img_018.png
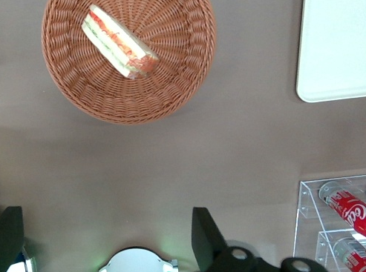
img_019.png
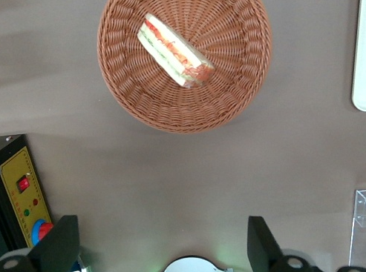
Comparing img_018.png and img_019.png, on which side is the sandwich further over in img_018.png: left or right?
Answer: left
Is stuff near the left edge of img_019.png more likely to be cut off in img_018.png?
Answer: yes
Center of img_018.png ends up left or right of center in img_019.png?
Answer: right
